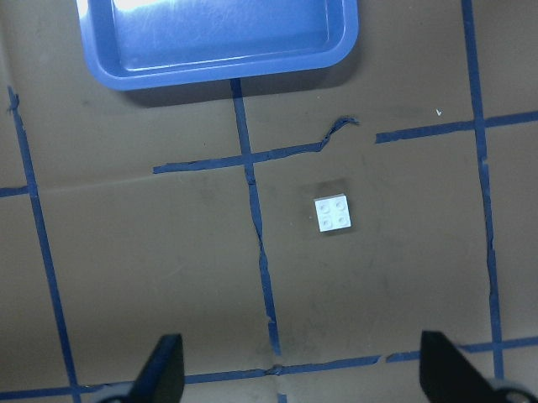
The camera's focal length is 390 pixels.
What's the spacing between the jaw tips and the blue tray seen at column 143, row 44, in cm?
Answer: ~36.0 cm.
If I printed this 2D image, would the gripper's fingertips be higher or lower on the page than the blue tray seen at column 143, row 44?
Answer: Lower.
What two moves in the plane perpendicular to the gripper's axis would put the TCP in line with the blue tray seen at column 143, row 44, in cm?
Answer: 14.5 cm left, 19.3 cm up.
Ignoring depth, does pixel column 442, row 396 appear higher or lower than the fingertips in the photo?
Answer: Lower.
